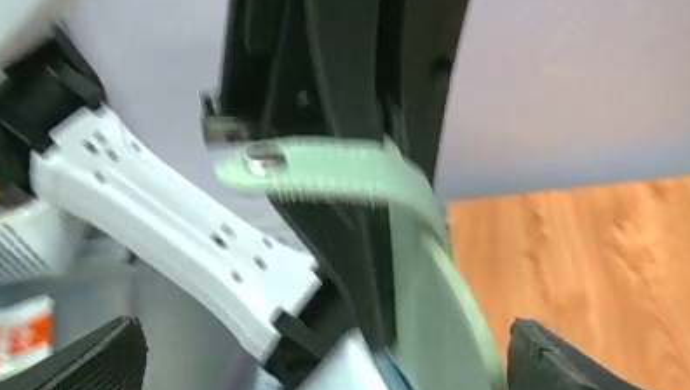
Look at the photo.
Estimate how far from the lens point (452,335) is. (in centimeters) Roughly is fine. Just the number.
17
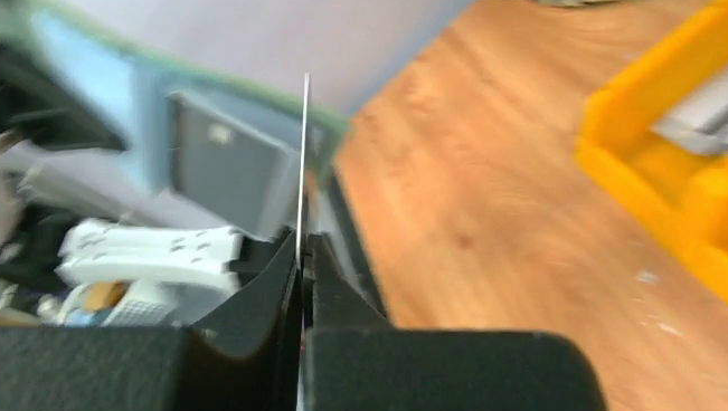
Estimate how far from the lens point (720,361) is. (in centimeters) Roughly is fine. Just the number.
33
